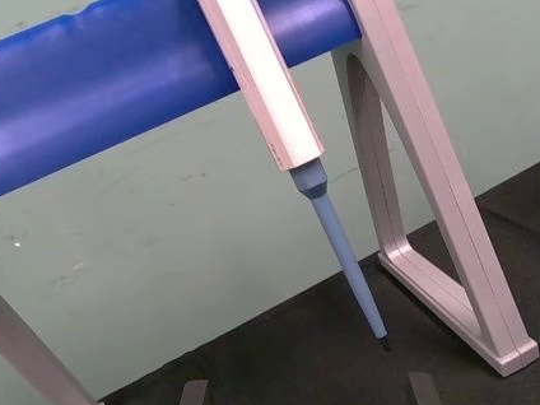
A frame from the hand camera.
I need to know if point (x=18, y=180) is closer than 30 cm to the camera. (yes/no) yes
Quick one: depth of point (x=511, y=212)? Around 40.4 cm.
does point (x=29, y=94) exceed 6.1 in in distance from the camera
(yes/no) yes
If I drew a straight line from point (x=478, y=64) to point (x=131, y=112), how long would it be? Just about 65.1 cm.
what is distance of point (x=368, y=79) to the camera 31.6 cm, roughly.
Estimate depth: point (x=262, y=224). It's about 72.9 cm away.
